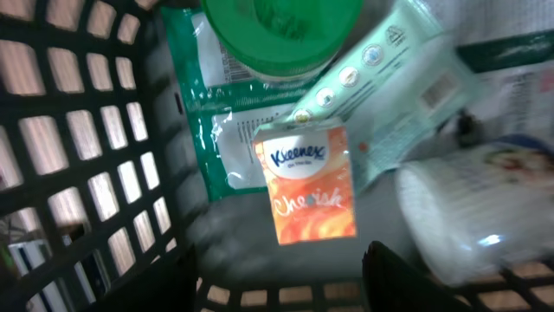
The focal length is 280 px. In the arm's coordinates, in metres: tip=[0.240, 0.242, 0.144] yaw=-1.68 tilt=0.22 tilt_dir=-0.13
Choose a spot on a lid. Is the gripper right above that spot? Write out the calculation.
Lid: pixel (283, 35)
Where the gripper would land: (277, 187)
Gap right in the picture ≈ 0.002 m
Gap up in the picture ≈ 0.076 m
Picture right, in the arm's axes = (cos(yaw), sin(yaw)) = (cos(-1.68), sin(-1.68)) = (-0.109, -0.994)
Picture up, in the arm's axes = (-sin(yaw), cos(yaw)) = (0.994, -0.109)
Move = gap right · picture right + gap up · picture up = 0.002 · (-0.109, -0.994) + 0.076 · (0.994, -0.109) = (0.075, -0.010) m
Target = tip + move = (0.240, 0.242) + (0.075, -0.010) = (0.315, 0.232) m
Distance to move = √(0.075² + (-0.010)²) = 0.076 m
Lined up (within 0.02 m)? 0.076 ≥ 0.02, so no
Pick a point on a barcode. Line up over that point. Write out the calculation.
Barcode: pixel (439, 92)
Where the gripper would land: (277, 187)
Gap right in the picture ≈ 0.103 m
Gap up in the picture ≈ 0.054 m
Picture right, in the arm's axes = (cos(yaw), sin(yaw)) = (cos(-1.68), sin(-1.68)) = (-0.109, -0.994)
Picture up, in the arm's axes = (-sin(yaw), cos(yaw)) = (0.994, -0.109)
Move = gap right · picture right + gap up · picture up = 0.103 · (-0.109, -0.994) + 0.054 · (0.994, -0.109) = (0.042, -0.108) m
Target = tip + move = (0.240, 0.242) + (0.042, -0.108) = (0.282, 0.134) m
Distance to move = √(0.042² + (-0.108)²) = 0.116 m
Already lined up (within 0.02 m)? 0.116 ≥ 0.02, so no
